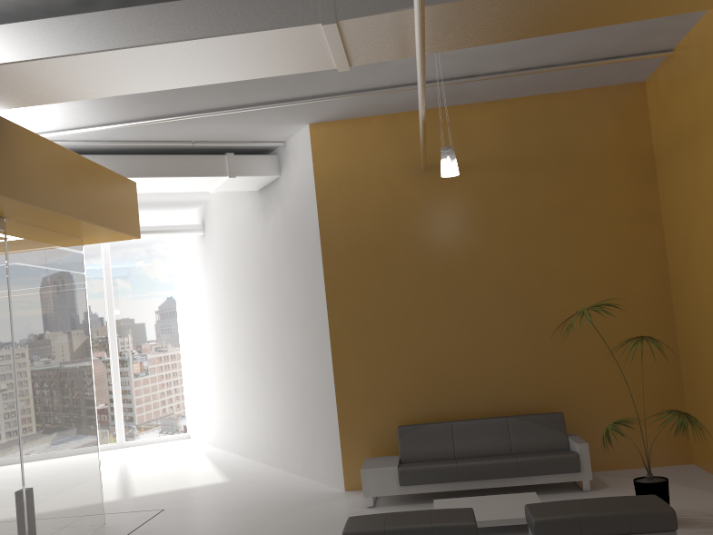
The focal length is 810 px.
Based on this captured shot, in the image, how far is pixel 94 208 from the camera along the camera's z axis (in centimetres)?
849

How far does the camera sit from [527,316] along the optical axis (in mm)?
9592

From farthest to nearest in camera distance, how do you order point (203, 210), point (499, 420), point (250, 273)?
1. point (203, 210)
2. point (250, 273)
3. point (499, 420)

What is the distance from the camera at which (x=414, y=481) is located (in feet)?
27.9

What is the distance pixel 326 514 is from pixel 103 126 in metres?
4.95

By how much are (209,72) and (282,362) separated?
19.1 feet

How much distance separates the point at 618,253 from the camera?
955 cm

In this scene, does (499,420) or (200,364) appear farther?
(200,364)

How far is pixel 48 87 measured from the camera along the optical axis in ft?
20.7

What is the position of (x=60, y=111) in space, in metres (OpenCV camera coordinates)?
(-3.11, -1.64, 8.43)

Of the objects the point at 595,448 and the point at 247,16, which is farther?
the point at 595,448

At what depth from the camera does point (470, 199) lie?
32.0 ft

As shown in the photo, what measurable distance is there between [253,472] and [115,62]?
7294 millimetres

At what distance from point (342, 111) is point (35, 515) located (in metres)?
5.49

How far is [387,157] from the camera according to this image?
987cm

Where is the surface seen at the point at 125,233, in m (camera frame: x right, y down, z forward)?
(-2.69, -0.39, 9.32)

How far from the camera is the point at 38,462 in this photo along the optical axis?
7665 mm

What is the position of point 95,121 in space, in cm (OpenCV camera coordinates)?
(-290, -163, 892)

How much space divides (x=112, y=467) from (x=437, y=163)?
7.94 metres

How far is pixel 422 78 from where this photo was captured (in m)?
6.19

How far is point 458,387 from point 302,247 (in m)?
2.67

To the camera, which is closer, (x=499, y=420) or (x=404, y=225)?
(x=499, y=420)

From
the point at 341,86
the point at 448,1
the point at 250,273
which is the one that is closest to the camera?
the point at 448,1
